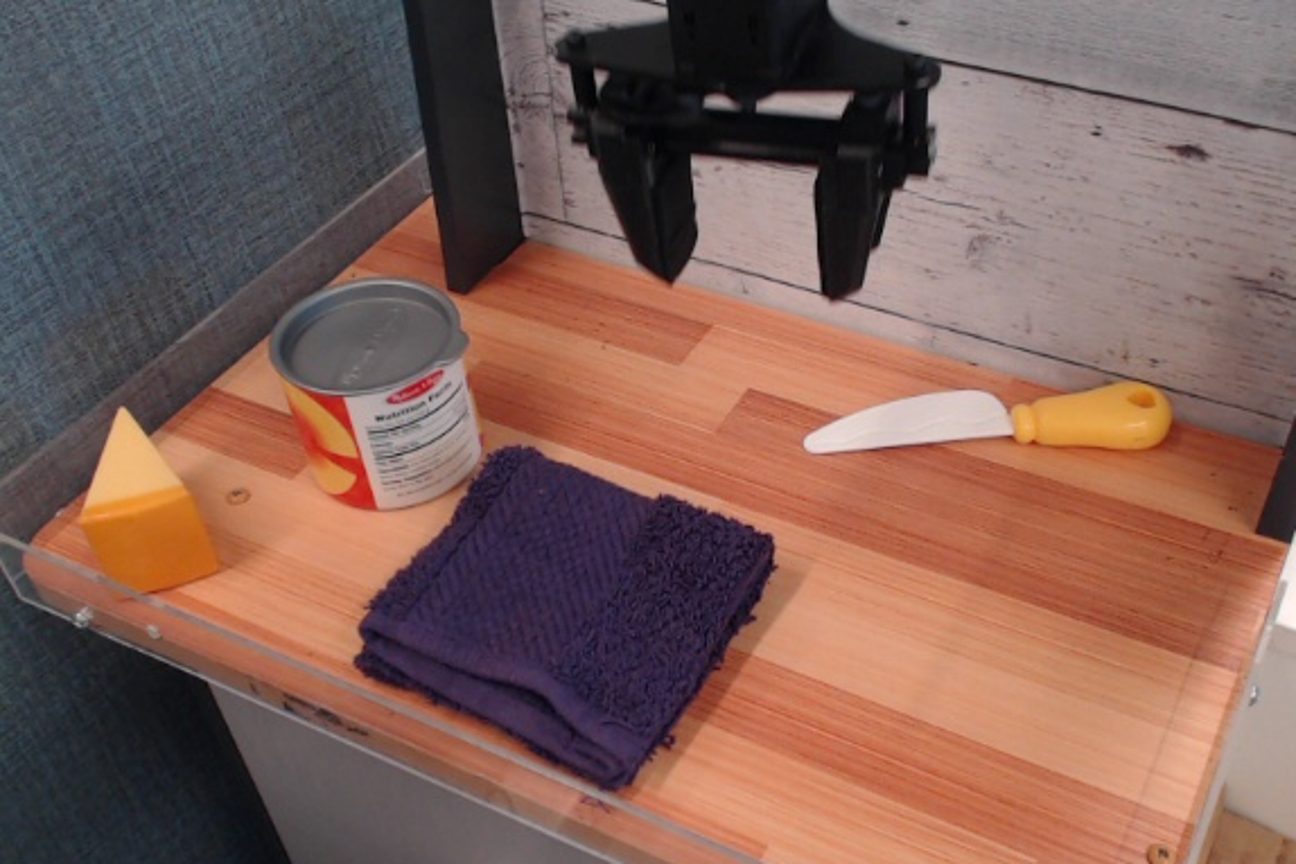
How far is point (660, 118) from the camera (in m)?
0.374
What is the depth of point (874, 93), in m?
0.357
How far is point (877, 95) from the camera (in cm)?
35.6
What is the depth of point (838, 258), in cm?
37.8
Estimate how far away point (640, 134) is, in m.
0.369
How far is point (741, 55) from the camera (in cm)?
34.1
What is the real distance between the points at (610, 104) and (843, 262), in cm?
7.6
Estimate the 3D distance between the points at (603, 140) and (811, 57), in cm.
6.0
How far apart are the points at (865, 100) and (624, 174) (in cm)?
6.9
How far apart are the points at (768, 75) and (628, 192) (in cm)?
5.7
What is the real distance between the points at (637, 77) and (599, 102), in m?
0.028
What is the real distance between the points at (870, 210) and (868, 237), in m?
0.010
